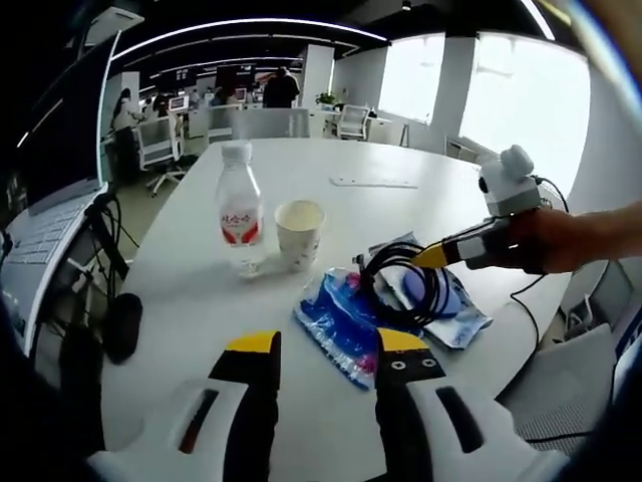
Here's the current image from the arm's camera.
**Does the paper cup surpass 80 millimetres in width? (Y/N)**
N.

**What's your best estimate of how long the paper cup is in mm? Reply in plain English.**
The real-world length of the paper cup comes to approximately 94 millimetres.

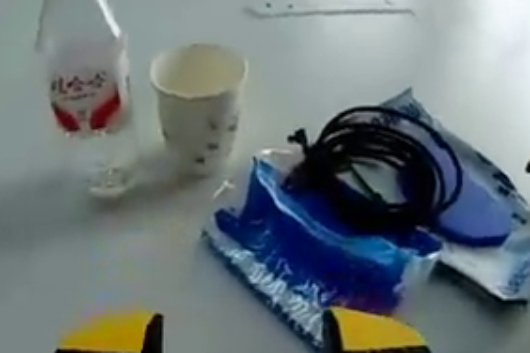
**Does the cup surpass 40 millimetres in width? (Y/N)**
Y.

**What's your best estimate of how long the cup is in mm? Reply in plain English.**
The real-world length of the cup comes to approximately 98 millimetres.

